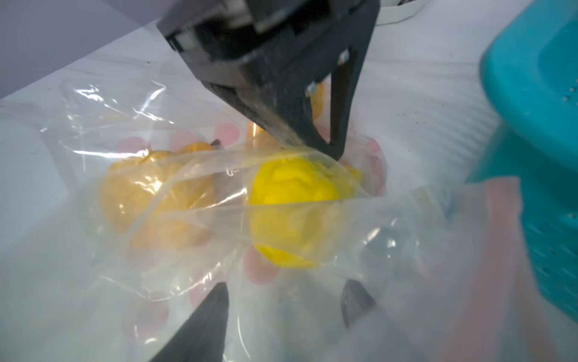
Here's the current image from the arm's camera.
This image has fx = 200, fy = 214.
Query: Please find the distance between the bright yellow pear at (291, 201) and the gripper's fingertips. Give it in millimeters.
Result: 41 millimeters.
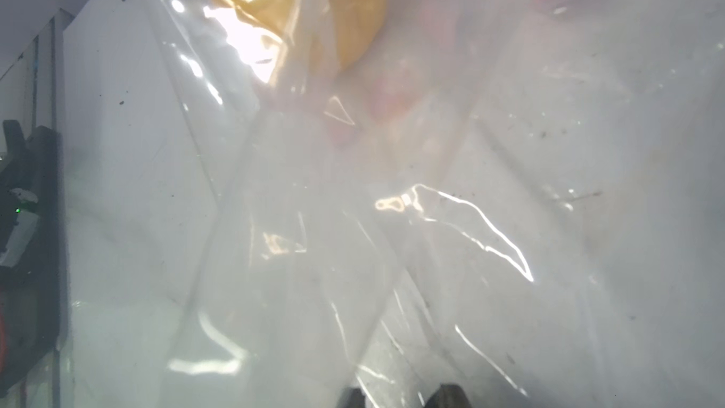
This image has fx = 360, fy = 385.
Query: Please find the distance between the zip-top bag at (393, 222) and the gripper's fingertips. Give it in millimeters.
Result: 57 millimeters.
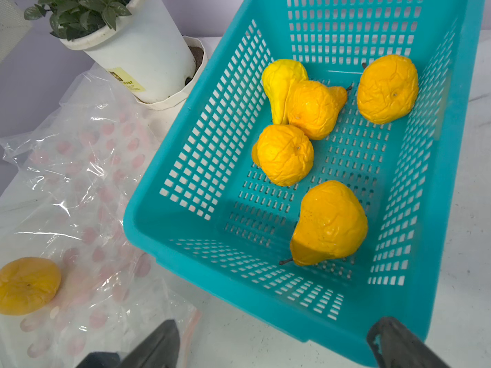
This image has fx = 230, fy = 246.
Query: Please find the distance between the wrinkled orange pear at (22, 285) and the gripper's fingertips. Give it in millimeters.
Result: 415 millimeters.
